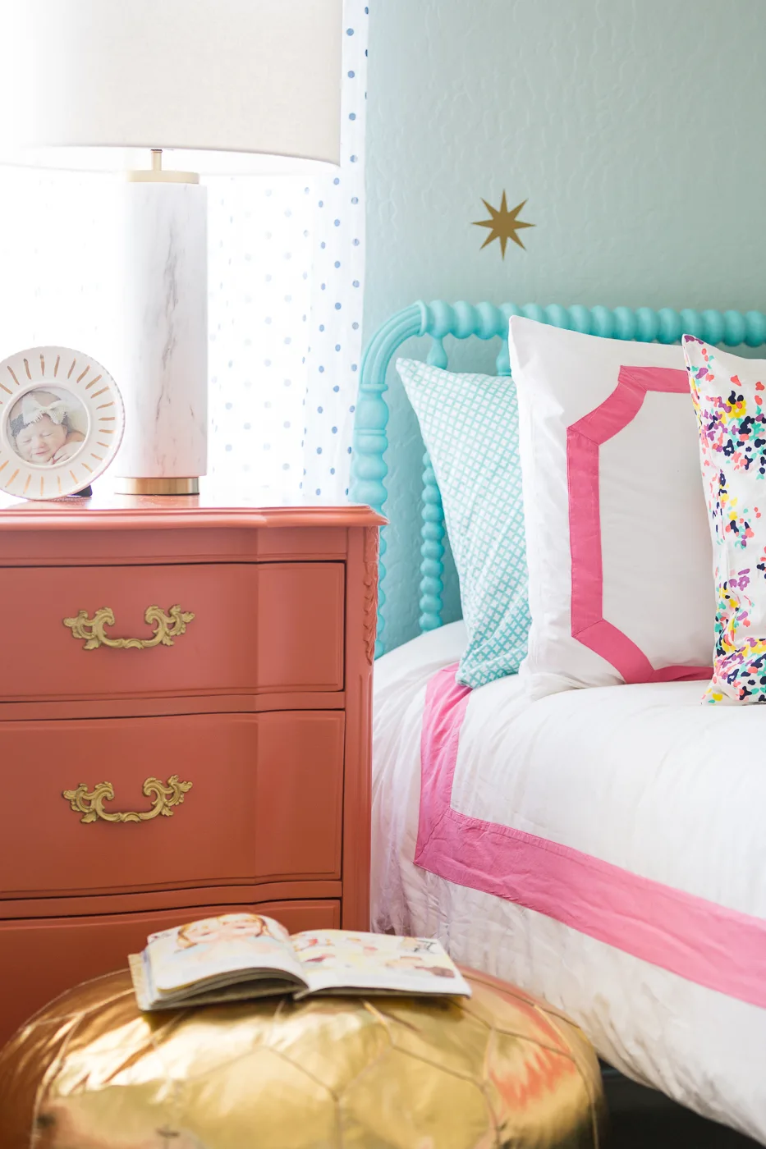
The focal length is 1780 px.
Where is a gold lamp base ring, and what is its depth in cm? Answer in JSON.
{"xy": [157, 486], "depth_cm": 267.5}
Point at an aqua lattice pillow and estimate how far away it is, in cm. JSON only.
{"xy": [478, 507], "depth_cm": 291.0}
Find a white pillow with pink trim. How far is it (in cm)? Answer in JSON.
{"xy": [612, 513], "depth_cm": 269.3}
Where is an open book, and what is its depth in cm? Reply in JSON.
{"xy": [282, 964], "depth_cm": 206.1}
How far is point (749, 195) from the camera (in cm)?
347.5
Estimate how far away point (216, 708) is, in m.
2.52
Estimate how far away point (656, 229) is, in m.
3.42
